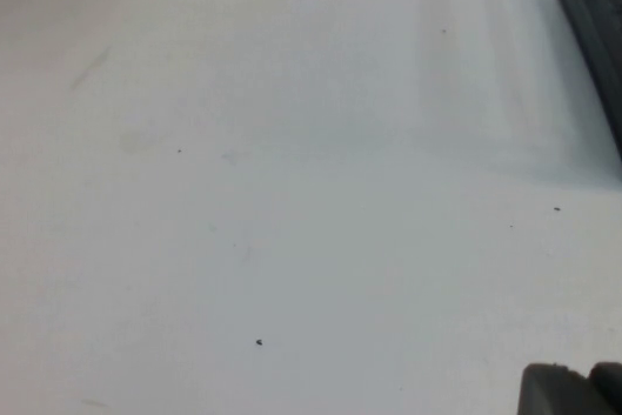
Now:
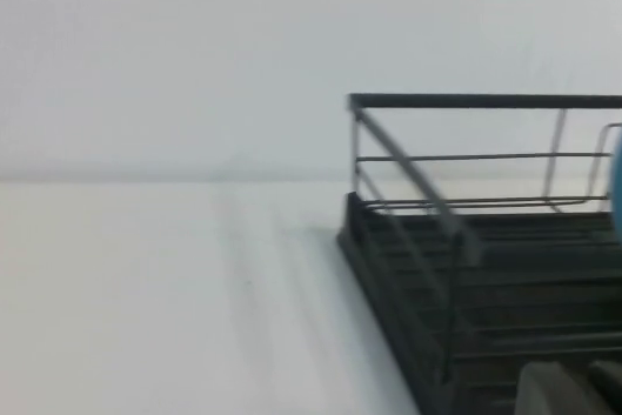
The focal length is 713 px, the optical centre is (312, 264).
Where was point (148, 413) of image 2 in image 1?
[314, 104]
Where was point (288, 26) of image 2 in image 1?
out of view
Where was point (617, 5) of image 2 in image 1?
out of view
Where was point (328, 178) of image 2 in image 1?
out of view
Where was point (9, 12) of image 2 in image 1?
out of view
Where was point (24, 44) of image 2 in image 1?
out of view
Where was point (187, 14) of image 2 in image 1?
out of view
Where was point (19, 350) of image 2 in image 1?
[188, 46]
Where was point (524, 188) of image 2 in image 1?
out of view
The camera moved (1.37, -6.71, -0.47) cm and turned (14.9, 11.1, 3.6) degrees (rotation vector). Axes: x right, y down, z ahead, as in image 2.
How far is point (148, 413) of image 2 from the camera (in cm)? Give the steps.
In image 1: (314, 104)
Lens distortion: small
Corrected for the turn = (314, 104) rotated by (-14.9, -11.1, -3.6) degrees = (171, 296)
Disparity in y = 296 - 413 = -117 px
Pixels from centre = 296 - 264 = 32 px
Depth = (focal length * move down - pixels from centre * move ahead) / disparity = (713 * (-6.71) - 32 * (-0.47)) / (-117) = (-4784.23 - (-15.04)) / (-117) = -4769.19 / (-117) = 40.8 cm
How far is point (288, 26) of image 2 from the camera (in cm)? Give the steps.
In image 1: out of view, so can't triangulate
Depth by eye ≈ 67.8 cm
